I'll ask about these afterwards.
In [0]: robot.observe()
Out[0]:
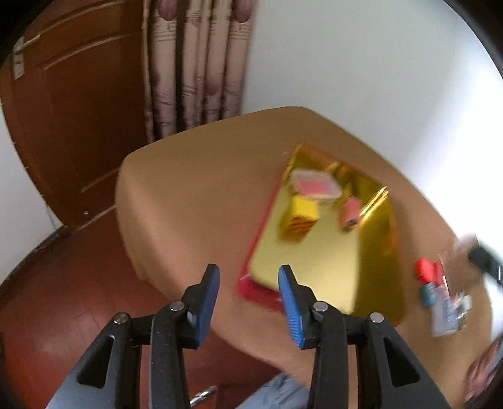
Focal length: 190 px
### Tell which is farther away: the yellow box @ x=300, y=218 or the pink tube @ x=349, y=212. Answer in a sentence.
Of the yellow box @ x=300, y=218 and the pink tube @ x=349, y=212, the one sitting further away is the pink tube.

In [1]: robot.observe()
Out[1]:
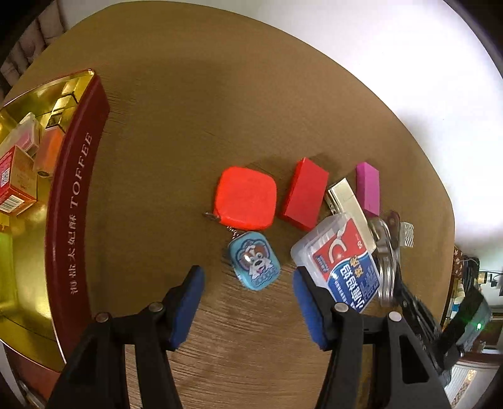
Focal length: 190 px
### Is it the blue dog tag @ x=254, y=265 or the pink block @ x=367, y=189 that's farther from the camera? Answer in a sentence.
Comparing how far the blue dog tag @ x=254, y=265 and the pink block @ x=367, y=189 are from the camera, the farther is the pink block.

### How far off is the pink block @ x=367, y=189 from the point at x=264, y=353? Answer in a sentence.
The vector from the point at x=264, y=353 to the pink block @ x=367, y=189 has a length of 8.7 inches.

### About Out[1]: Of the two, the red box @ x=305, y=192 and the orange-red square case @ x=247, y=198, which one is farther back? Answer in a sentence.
Comparing the red box @ x=305, y=192 with the orange-red square case @ x=247, y=198, the object at greater depth is the red box.

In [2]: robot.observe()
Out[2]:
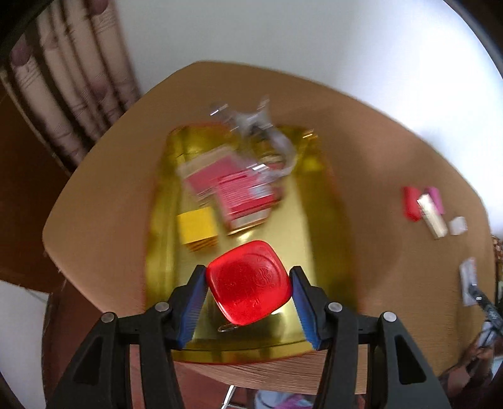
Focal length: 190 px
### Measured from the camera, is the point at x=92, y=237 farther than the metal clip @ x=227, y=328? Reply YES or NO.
YES

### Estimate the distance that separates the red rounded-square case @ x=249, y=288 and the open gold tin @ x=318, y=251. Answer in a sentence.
The 3D distance between the red rounded-square case @ x=249, y=288 and the open gold tin @ x=318, y=251 comes to 4.6 inches.

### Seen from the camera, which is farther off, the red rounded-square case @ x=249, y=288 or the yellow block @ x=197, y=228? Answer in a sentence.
Of the two, the red rounded-square case @ x=249, y=288 and the yellow block @ x=197, y=228, the farther is the yellow block.

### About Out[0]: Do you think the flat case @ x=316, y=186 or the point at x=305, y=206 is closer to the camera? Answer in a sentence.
From the camera's viewpoint, the closer of the flat case @ x=316, y=186 and the point at x=305, y=206 is the point at x=305, y=206.

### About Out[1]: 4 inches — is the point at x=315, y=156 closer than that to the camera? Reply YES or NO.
NO

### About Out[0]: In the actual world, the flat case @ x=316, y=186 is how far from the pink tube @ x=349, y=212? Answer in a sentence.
As the crow flies, the flat case @ x=316, y=186 to the pink tube @ x=349, y=212 is 2.6 inches.

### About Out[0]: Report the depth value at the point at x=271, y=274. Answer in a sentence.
Along the camera's viewing axis, the point at x=271, y=274 is 8.3 inches out.

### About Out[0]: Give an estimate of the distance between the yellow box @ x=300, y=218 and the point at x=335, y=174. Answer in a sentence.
From the yellow box @ x=300, y=218 to the point at x=335, y=174 it is 5.5 inches.

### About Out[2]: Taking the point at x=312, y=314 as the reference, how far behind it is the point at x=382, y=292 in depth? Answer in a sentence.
The depth of the point at x=382, y=292 minus the depth of the point at x=312, y=314 comes out to 4.5 inches.

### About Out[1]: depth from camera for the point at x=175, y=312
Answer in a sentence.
The point at x=175, y=312 appears at a camera distance of 2.9 inches.

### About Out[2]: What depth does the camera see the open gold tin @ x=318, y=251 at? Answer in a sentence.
Measured from the camera, the open gold tin @ x=318, y=251 is 7.8 inches away.

